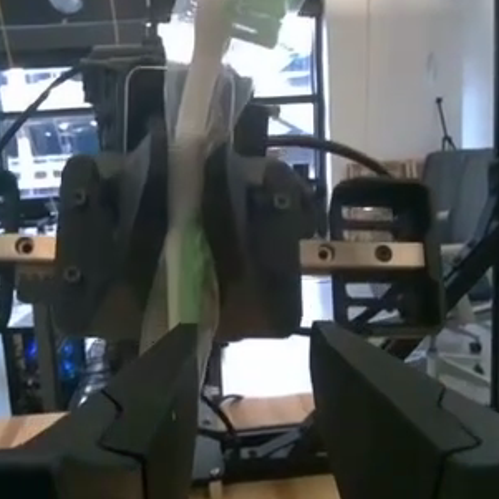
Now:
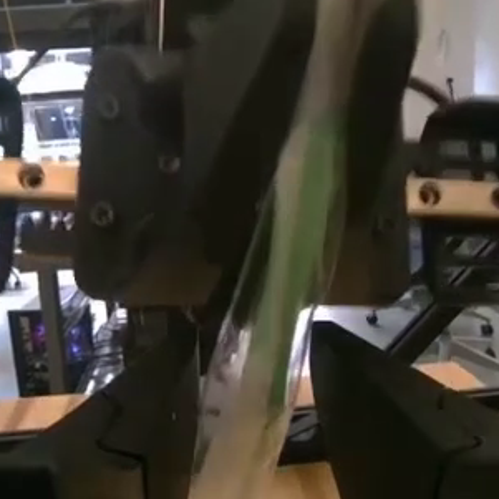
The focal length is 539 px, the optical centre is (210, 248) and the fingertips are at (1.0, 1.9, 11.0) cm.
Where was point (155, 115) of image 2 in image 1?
[109, 200]
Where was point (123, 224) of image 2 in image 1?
[86, 281]
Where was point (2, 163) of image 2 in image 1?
[3, 236]
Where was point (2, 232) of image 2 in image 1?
[4, 286]
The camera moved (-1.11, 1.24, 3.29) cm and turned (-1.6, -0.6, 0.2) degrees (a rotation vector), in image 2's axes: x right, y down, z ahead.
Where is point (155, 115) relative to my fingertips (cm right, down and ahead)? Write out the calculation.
In image 1: (109, 200)
Lens distortion: small
With the camera's turn undone = (109, 200) rotated by (1.6, 0.6, -0.2) degrees = (114, 185)
Disparity in y = 185 - 115 = 70 px
Pixels from centre = 185 - 248 = -63 px
Depth = (focal length * move down - pixels from centre * move ahead) / disparity = (539 * 1.24 - (-63) * 3.29) / 70 = (668.36 - (-207.27)) / 70 = 875.63 / 70 = 12.5 cm
Right of the camera = (x - centre x) * depth / focal length = (155 - 210) * 12.5 / 539 = -1.3 cm
Down from the camera = (y - centre y) * depth / focal length = (115 - 248) * 12.5 / 539 = -3.1 cm
Offset = (right, down, depth) - fingertips = (-1.3, -3.1, 12.5) - (1.0, 1.9, 11.0) = (-2.3, -5.0, 1.5) cm
If I closed now, would that point be between the fingertips? no
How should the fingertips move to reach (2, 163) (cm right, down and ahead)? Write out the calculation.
In image 1: (3, 236)
Lens distortion: small
With the camera's turn undone = (3, 236) rotated by (1.6, 0.6, -0.2) degrees = (9, 222)
Disparity in y = 222 - 163 = 59 px
Pixels from centre = 222 - 248 = -26 px
Depth = (focal length * move down - pixels from centre * move ahead) / disparity = (539 * 1.24 - (-26) * 3.29) / 59 = (668.36 - (-85.54)) / 59 = 753.9 / 59 = 12.8 cm
Right of the camera = (x - centre x) * depth / focal length = (2 - 210) * 12.8 / 539 = -4.9 cm
Down from the camera = (y - centre y) * depth / focal length = (163 - 248) * 12.8 / 539 = -2.0 cm
Offset = (right, down, depth) - fingertips = (-4.9, -2.0, 12.8) - (1.0, 1.9, 11.0) = (-5.9, -3.9, 1.8) cm
If I closed now, would that point be between the fingertips? no
